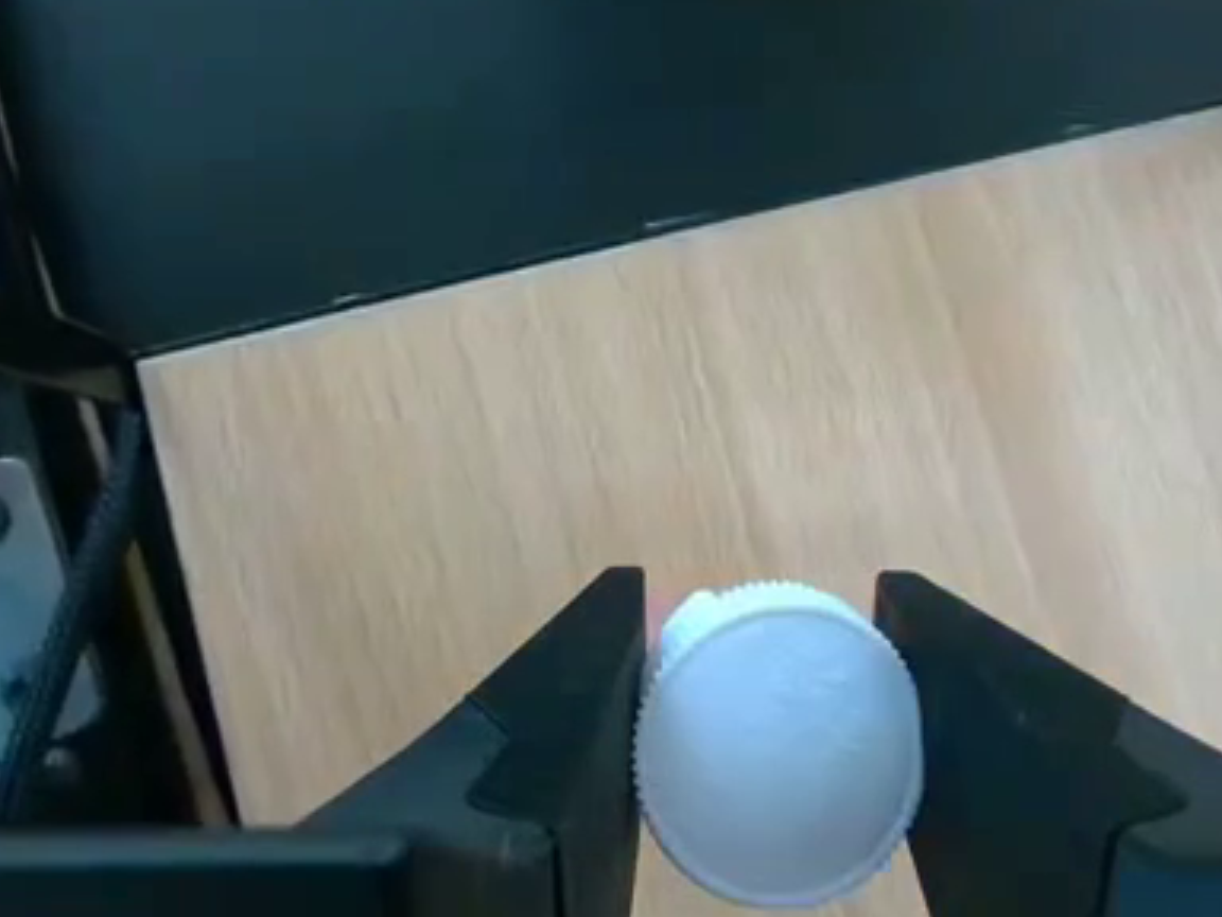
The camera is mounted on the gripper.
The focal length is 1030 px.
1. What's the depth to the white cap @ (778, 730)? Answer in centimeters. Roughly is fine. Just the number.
9
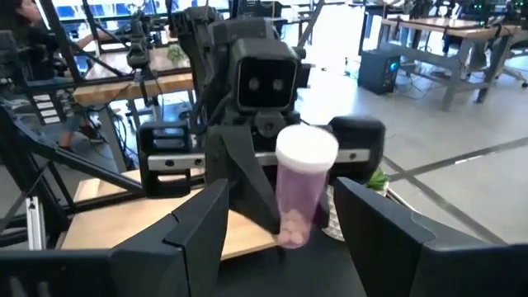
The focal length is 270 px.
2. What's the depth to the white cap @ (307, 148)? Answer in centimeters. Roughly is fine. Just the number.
11
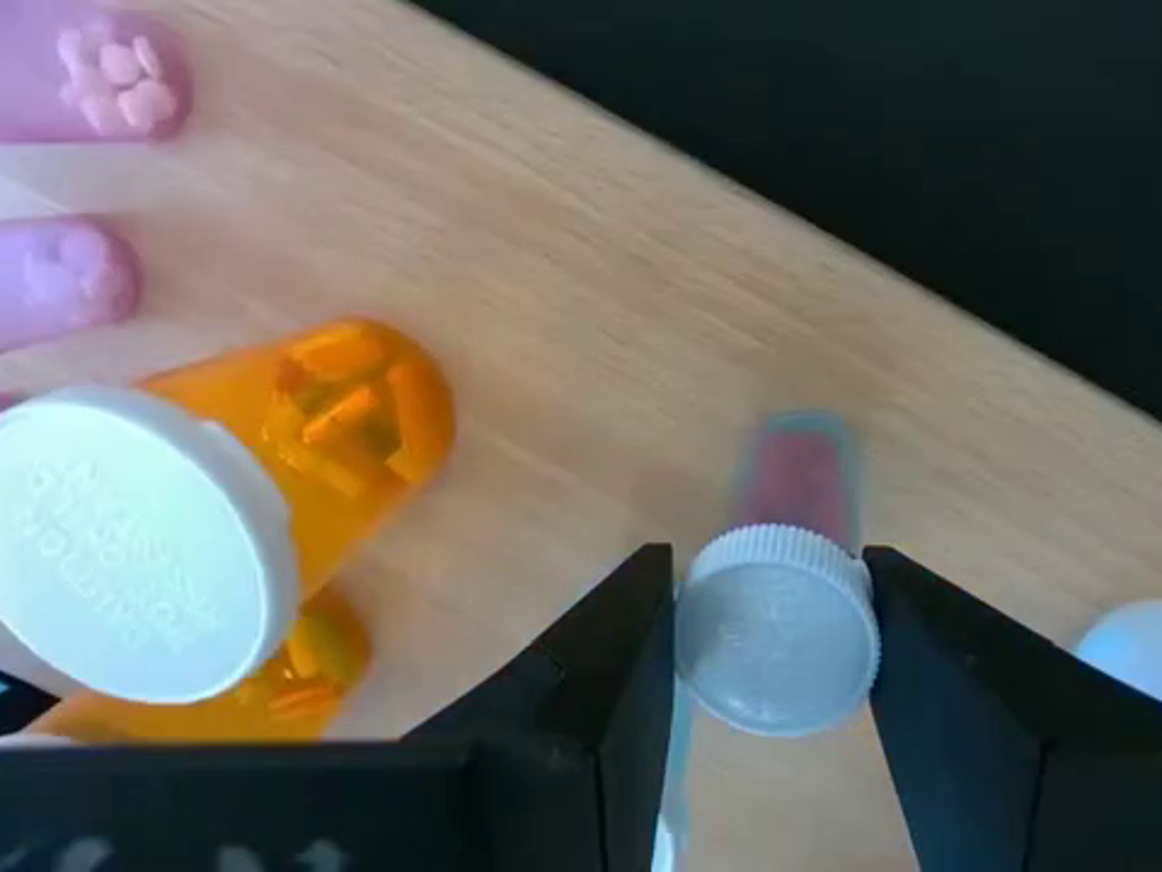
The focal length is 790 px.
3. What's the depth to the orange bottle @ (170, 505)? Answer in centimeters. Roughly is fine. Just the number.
10
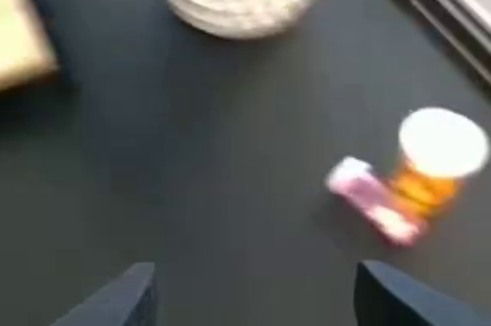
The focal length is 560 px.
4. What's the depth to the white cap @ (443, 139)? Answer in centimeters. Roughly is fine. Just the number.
34
